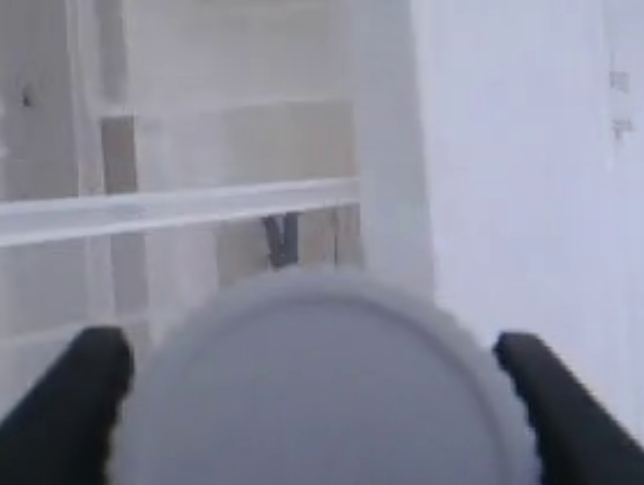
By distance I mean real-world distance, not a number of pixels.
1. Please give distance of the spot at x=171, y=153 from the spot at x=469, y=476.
20.8 centimetres
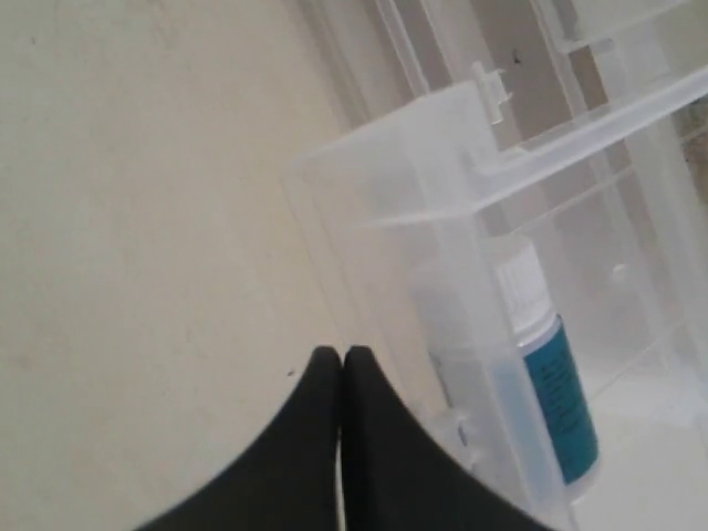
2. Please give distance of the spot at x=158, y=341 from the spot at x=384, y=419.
20.6 centimetres
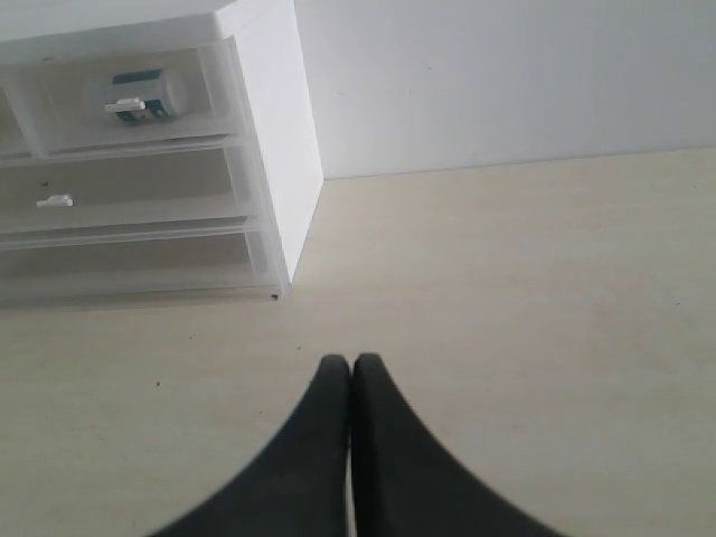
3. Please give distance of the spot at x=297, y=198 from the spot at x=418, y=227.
12.7 centimetres
